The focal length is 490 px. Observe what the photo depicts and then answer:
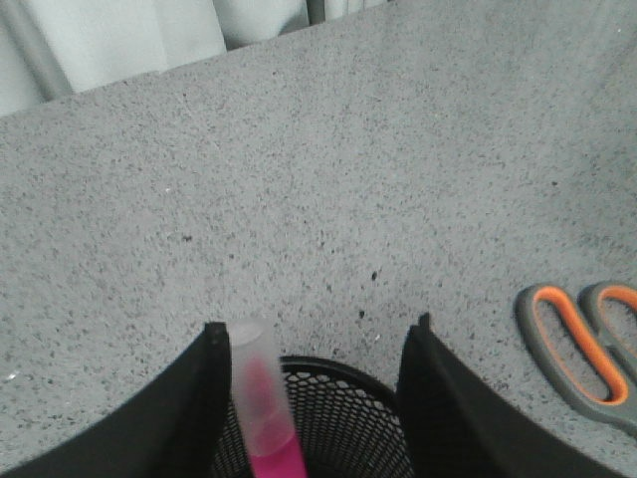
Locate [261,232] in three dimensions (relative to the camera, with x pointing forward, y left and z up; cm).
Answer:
(29.9, 3.5, -0.8)

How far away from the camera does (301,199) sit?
31.8 cm

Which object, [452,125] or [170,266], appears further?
[452,125]

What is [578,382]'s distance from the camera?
0.249 m

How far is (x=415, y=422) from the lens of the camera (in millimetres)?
101

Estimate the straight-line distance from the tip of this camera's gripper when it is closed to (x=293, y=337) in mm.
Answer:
145

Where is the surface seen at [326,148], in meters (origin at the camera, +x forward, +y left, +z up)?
(0.350, -0.006, 0.050)

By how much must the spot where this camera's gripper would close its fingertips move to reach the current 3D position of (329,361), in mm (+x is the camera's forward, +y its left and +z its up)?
(34, -4, -11)

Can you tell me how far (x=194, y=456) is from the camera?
84 mm

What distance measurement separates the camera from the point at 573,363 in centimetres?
25.5

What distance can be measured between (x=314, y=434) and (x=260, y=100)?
0.904 feet

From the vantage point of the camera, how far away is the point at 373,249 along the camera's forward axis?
29.6cm

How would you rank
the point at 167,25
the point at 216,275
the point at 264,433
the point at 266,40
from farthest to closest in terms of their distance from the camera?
the point at 266,40 > the point at 167,25 > the point at 216,275 > the point at 264,433

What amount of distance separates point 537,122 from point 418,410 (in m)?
0.335

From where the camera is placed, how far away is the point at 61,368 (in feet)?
0.779

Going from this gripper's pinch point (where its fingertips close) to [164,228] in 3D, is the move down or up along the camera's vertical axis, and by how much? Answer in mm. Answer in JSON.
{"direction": "up", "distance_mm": 27}

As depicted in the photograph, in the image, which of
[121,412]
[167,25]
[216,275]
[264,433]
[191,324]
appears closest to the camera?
[121,412]

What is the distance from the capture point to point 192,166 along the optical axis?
0.329 metres

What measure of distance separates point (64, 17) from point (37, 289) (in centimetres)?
18.5

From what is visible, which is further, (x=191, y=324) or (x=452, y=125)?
(x=452, y=125)

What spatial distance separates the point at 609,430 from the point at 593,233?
125 millimetres

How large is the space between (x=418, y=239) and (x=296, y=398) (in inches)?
6.66

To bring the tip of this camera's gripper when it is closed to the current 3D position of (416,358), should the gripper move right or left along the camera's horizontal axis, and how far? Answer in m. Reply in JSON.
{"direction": "right", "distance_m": 0.020}

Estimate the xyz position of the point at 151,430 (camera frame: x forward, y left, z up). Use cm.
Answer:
(7.0, 2.4, -3.0)

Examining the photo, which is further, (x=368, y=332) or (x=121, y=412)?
(x=368, y=332)

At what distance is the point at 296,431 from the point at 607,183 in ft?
0.969

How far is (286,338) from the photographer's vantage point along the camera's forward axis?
0.844 feet
